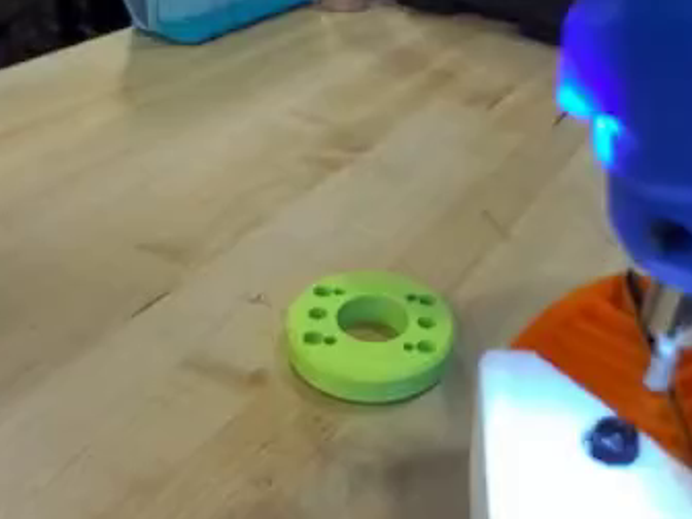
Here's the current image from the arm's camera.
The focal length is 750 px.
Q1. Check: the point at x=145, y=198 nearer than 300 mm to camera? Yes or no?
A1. no

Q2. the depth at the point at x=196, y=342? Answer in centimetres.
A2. I'd estimate 41.6 cm.

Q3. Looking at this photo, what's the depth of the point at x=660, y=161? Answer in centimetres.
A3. 11.0 cm or so.

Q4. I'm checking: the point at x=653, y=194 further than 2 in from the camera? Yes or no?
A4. yes

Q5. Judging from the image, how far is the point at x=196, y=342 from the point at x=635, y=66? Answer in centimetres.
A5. Close to 34.2 cm.

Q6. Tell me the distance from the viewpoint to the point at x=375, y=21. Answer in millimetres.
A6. Depth: 833 mm.

